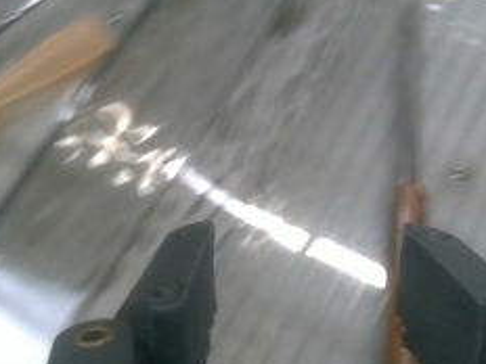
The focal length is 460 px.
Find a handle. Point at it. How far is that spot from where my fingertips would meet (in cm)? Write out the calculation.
Where the fingertips would meet: pixel (301, 252), depth ~ 11.2 cm
Handle: pixel (72, 49), depth ~ 22.0 cm
Ahead = object depth - fingertip depth = 22.0 - 11.2 = 10.8 cm
Right of the fingertips ~ -10.2 cm
Down from the fingertips ~ -9.2 cm
Straight-line distance = sqrt(ahead**2 + right**2 + down**2) = sqrt(10.8**2 + (-10.2)**2 + (-9.2)**2) = 17.5 cm
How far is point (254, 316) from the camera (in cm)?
18.9
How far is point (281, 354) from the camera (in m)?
0.184
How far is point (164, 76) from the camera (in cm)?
22.8
